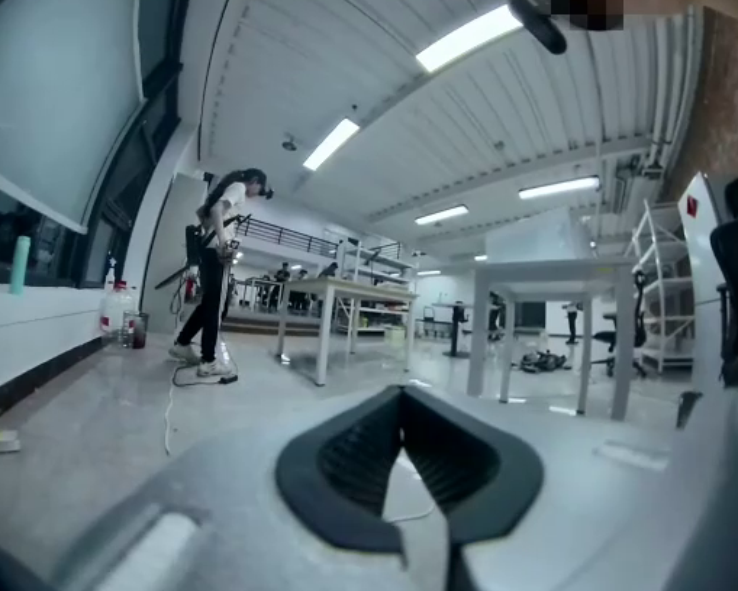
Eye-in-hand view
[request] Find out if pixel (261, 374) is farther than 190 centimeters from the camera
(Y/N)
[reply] N
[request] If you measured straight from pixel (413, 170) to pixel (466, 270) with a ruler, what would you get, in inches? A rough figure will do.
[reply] about 92 inches
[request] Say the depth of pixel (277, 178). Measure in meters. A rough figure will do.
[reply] about 3.51 meters
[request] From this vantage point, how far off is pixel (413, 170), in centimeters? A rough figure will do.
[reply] about 297 centimeters
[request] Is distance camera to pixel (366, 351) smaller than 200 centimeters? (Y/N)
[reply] N
